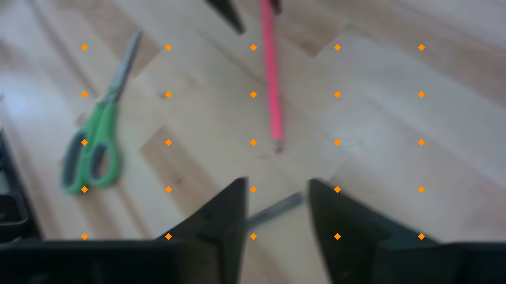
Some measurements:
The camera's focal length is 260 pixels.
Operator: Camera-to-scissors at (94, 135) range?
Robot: From where the picture was taken, the scissors at (94, 135) are about 11 in away.
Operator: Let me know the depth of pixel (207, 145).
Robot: The camera is separated from pixel (207, 145) by 9 in.
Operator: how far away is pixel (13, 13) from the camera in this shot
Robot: The depth of pixel (13, 13) is 16 in.
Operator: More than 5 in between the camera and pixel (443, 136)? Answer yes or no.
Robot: yes
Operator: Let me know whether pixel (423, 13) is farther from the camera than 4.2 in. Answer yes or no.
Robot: yes
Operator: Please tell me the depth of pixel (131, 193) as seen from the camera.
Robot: The camera's distance to pixel (131, 193) comes out to 10 in.
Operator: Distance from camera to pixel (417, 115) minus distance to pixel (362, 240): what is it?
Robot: The camera's distance to pixel (417, 115) is greater than its distance to pixel (362, 240) by 5 in.
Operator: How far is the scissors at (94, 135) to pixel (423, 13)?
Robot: The scissors at (94, 135) and pixel (423, 13) sit about 13 in from each other.
